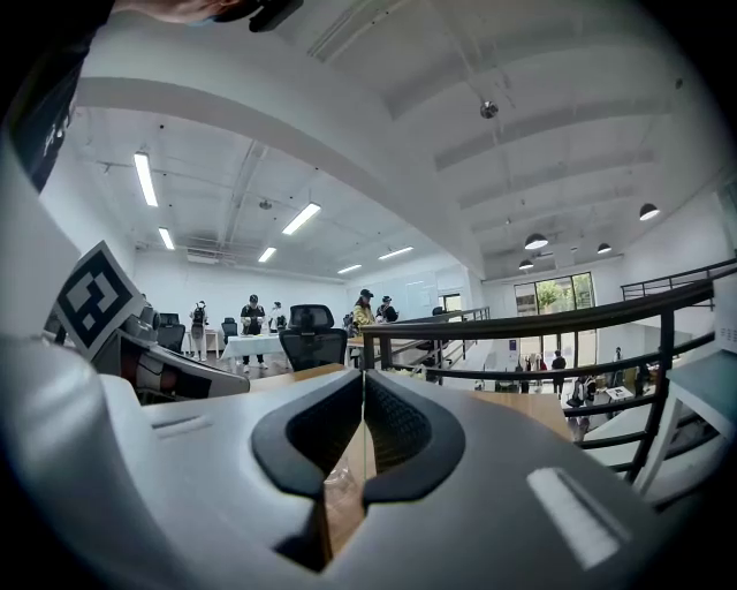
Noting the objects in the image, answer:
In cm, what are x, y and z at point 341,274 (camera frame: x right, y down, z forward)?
(-95.8, -50.4, 624.1)

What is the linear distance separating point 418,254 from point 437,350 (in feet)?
13.996

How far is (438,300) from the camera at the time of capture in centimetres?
514.1

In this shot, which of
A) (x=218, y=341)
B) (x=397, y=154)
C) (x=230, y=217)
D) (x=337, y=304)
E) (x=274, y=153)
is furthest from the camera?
(x=337, y=304)

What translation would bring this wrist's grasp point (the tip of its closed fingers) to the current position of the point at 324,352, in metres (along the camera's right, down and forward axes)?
(-0.316, 0.415, 1.117)

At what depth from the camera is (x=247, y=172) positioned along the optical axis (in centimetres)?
229.0

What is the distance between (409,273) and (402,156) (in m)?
4.204

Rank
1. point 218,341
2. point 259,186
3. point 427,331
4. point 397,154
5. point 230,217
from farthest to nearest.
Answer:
point 218,341, point 230,217, point 259,186, point 397,154, point 427,331

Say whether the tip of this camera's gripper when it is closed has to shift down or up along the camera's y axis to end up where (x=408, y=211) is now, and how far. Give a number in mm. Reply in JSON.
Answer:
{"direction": "up", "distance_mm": 913}

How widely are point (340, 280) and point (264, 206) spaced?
4.298 m

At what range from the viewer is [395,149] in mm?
1715

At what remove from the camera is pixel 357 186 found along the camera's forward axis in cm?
137.7

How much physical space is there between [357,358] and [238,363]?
11.305ft

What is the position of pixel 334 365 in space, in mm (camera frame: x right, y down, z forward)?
(-227, 526, 1116)

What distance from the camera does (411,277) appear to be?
5693 millimetres

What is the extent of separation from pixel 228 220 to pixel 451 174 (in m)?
5.118

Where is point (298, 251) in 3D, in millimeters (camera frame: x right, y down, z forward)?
(-2536, -1358, 6079)

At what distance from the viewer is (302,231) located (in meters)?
4.820

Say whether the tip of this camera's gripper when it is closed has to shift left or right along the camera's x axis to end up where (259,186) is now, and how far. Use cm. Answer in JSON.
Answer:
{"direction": "left", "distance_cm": 214.4}

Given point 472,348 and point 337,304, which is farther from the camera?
point 337,304

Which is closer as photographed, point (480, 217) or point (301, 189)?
point (301, 189)

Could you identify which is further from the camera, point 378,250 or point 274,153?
point 378,250

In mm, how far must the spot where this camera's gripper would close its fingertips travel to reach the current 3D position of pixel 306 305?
1159

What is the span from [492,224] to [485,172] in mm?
2272

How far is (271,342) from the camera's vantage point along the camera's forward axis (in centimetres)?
280.0

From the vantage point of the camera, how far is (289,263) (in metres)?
5.906

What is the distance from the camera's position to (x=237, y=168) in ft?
7.041
